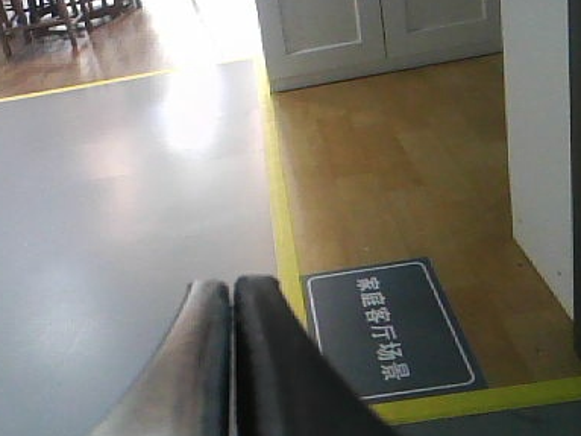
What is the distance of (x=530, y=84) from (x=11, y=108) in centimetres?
257.4

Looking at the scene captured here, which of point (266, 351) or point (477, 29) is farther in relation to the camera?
point (477, 29)

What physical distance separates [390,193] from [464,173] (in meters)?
0.211

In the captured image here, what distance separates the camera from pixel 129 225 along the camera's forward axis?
2.142 meters

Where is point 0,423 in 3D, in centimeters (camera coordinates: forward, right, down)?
(151.6, -58.0, 40.9)

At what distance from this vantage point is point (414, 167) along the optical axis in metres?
2.155

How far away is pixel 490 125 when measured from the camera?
7.606ft

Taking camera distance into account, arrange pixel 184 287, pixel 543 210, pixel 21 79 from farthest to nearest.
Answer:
pixel 21 79 → pixel 184 287 → pixel 543 210

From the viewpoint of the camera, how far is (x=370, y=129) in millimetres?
2439

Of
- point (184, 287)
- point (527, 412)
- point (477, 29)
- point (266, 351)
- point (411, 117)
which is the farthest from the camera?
point (477, 29)

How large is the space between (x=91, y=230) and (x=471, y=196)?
105.5 centimetres

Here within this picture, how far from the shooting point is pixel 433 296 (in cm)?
163.7

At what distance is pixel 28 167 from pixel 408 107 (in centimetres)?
136.8

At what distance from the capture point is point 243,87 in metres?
3.017

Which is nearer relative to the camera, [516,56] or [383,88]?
[516,56]

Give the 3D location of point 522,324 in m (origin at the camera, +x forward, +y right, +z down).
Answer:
(1.520, 0.443, 0.200)

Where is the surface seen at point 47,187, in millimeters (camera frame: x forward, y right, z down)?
(2472, -815, -100)

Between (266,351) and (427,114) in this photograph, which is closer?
(266,351)

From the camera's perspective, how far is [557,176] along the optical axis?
142.8 centimetres

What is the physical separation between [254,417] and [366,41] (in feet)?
9.323

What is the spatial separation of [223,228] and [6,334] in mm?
610

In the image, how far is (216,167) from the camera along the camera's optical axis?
2.378m

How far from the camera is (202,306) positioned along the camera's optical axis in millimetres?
108
